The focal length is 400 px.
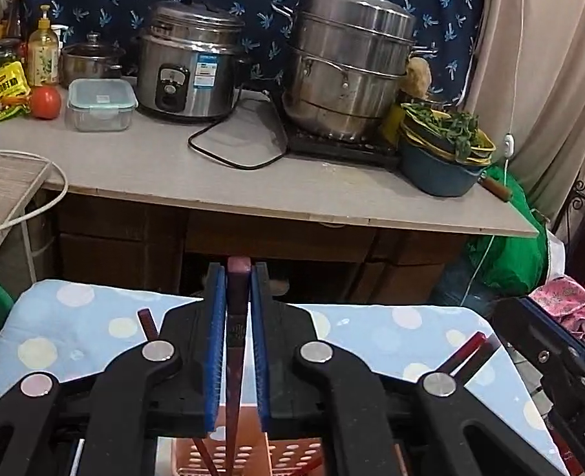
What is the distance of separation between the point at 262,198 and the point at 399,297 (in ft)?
1.845

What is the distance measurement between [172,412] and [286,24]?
1152mm

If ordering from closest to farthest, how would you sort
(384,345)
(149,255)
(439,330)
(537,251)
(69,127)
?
(384,345), (439,330), (69,127), (149,255), (537,251)

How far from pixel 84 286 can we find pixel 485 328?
1.949 feet

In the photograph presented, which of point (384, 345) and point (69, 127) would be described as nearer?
point (384, 345)

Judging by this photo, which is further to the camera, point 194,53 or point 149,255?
point 149,255

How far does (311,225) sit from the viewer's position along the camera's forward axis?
82.5 cm

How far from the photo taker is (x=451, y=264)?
3.624 feet

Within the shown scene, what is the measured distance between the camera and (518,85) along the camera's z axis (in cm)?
106.5

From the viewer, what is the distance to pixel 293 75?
841 mm

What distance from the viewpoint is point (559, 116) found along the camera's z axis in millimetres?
1123

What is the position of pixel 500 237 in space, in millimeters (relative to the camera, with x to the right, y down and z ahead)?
(580, 21, 1002)

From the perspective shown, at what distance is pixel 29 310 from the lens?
408 millimetres

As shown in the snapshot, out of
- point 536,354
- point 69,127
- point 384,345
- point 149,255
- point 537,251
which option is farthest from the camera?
point 537,251

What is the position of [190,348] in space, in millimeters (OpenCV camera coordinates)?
(-22, 25, 85)

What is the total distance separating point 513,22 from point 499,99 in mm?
248

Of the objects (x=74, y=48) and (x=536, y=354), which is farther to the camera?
(x=74, y=48)

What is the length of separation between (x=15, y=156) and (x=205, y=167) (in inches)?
13.89

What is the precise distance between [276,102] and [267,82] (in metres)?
0.189

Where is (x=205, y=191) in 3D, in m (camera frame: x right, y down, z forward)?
(-0.148, -0.078, 0.662)

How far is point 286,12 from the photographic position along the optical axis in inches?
39.24

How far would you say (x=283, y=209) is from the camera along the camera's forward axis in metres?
0.677

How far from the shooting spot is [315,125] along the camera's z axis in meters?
0.859
